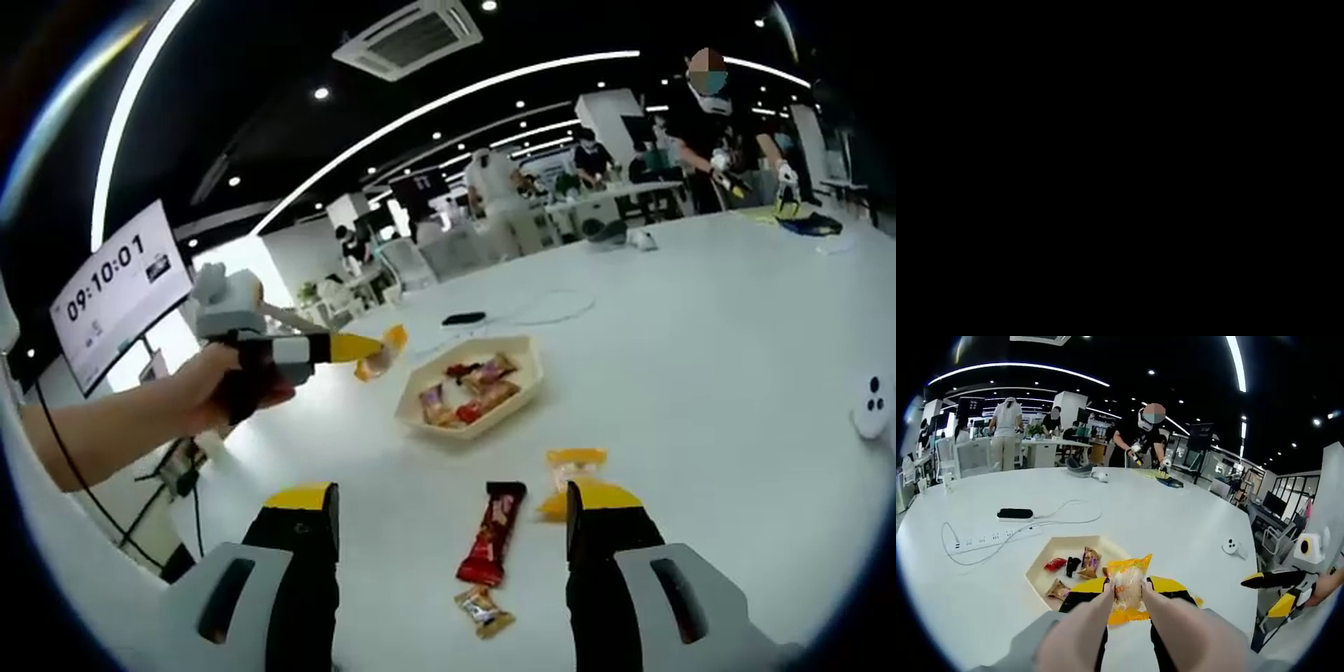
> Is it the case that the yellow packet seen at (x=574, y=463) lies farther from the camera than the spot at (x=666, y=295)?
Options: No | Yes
No
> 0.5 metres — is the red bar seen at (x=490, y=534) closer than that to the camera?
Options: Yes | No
Yes
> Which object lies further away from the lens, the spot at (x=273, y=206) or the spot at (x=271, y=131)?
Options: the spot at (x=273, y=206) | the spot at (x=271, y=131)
the spot at (x=273, y=206)
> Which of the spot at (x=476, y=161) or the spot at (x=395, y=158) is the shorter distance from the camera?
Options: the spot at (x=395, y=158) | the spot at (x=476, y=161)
the spot at (x=476, y=161)
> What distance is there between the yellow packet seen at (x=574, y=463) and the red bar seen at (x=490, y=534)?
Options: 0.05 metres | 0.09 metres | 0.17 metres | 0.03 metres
0.09 metres
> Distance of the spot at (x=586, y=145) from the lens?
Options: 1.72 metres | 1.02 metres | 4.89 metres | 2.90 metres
2.90 metres
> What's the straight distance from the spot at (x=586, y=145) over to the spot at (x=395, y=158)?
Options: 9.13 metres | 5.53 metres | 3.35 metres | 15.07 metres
3.35 metres
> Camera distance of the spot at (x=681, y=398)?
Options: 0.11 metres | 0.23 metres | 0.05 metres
0.23 metres
